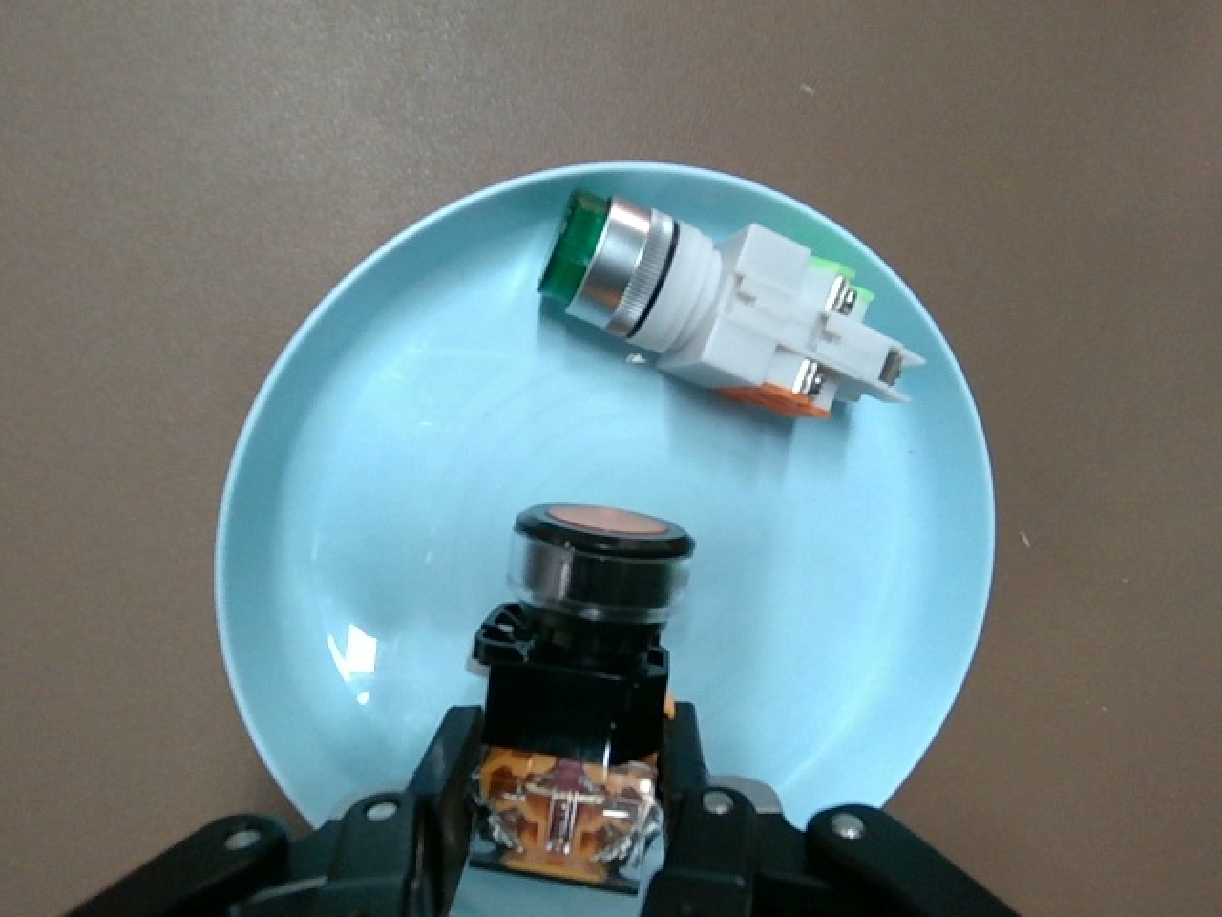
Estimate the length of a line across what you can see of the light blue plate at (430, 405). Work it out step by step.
True size ≈ 17.9 cm
Edge pixels: (226, 491), (992, 494)
Size in the image = √((992 − 226)² + (494 − 491)²) = 766 px
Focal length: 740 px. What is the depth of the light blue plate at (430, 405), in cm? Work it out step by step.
Depth = focal length × true size / size in the image = 740 × 17.9 / 766 = 17.3 cm
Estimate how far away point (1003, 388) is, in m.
0.206
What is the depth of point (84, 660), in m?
0.164
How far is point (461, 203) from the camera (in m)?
0.151
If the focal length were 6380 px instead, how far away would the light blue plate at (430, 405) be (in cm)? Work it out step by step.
Depth = focal length × true size / size in the image = 6380 × 17.9 / 766 = 149.1 cm
